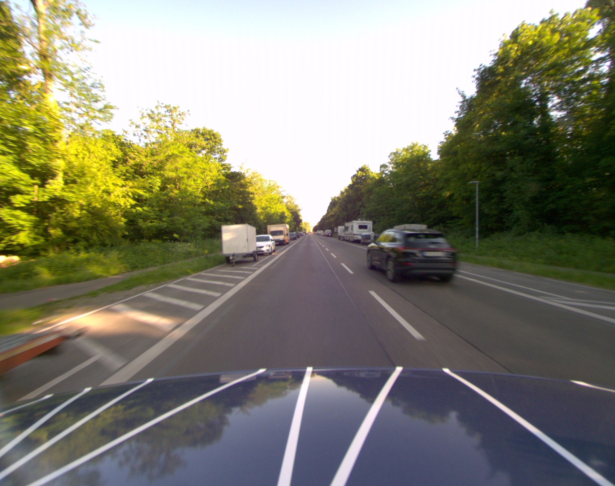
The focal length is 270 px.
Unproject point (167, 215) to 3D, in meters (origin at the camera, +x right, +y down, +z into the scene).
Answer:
(-10.68, -2.08, 20.28)

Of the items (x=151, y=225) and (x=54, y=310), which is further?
(x=151, y=225)

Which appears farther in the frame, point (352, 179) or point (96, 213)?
point (352, 179)

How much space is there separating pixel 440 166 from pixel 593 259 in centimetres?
2761

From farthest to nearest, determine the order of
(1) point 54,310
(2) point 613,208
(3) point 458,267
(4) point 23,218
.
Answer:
(2) point 613,208 > (4) point 23,218 > (1) point 54,310 > (3) point 458,267

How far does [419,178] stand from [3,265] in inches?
1537

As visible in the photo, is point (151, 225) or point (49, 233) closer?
point (49, 233)

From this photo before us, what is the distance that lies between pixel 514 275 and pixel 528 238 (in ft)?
31.0

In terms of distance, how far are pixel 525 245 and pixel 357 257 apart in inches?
402

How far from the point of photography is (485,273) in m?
5.30

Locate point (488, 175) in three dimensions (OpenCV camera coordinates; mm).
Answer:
(15369, -5764, 22134)

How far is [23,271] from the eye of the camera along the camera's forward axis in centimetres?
1027

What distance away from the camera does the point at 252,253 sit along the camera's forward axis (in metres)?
14.8

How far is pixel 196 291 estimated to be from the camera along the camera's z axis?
822cm

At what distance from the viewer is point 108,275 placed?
38.7 feet

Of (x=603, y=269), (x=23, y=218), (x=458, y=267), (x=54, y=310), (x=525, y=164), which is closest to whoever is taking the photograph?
(x=458, y=267)

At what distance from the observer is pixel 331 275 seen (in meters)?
10.2

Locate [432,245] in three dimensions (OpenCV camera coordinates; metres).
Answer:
(2.71, 0.05, 5.70)

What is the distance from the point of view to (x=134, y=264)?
13385 millimetres

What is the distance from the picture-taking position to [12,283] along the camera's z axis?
9.96m

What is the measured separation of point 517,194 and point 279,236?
77.1ft

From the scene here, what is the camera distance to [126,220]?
1855 cm

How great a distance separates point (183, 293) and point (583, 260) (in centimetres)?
1632
